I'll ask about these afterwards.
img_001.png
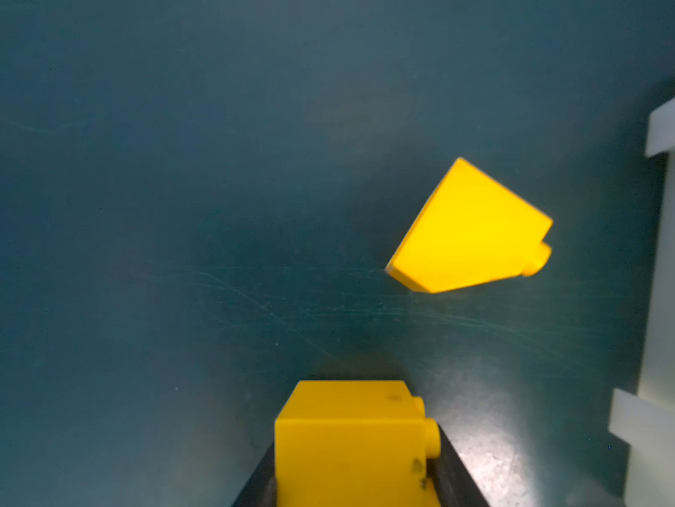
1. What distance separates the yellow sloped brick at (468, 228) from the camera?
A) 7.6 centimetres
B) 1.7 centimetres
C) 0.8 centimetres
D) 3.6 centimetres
A
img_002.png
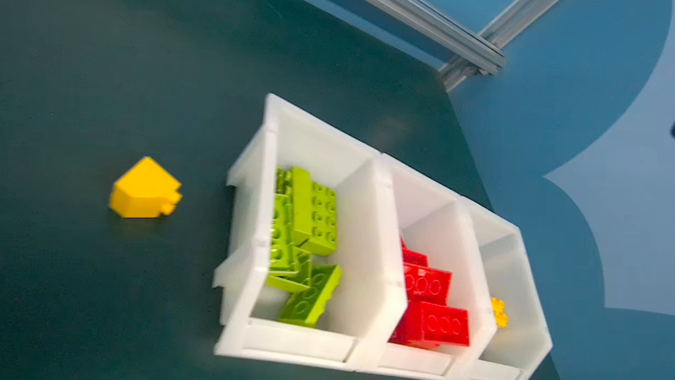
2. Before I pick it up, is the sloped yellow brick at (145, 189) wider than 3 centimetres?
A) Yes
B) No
A
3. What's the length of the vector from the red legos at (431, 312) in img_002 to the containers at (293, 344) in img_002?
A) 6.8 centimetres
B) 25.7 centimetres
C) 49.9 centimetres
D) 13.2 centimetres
D
